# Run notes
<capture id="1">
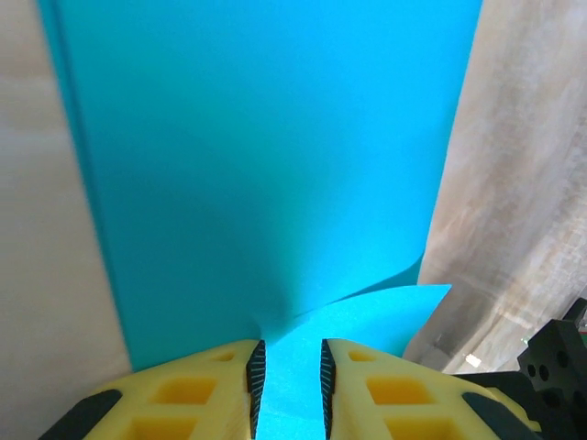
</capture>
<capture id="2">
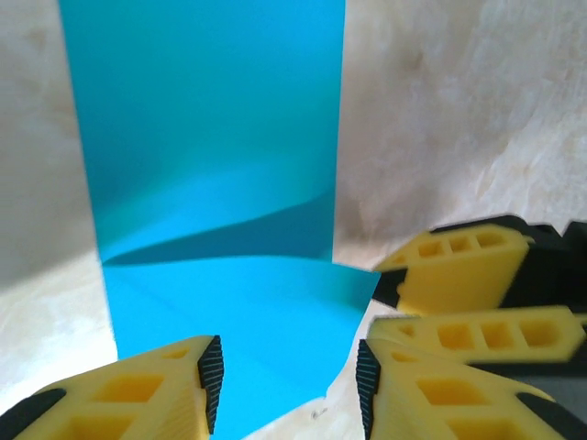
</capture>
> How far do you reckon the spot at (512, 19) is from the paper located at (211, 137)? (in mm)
216
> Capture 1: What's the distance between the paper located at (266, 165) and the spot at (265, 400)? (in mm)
69
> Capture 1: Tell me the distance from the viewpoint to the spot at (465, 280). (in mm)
171
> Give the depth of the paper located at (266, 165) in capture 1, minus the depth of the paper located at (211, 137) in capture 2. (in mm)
-52
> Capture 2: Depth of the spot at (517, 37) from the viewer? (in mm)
232
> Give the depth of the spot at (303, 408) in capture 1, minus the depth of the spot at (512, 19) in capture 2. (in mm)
-104
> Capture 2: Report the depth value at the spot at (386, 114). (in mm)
176
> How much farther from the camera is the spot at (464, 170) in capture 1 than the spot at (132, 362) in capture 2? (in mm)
56
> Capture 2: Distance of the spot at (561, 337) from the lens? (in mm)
103
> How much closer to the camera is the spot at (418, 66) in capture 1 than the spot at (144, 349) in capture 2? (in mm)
37
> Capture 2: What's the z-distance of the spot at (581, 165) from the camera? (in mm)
357
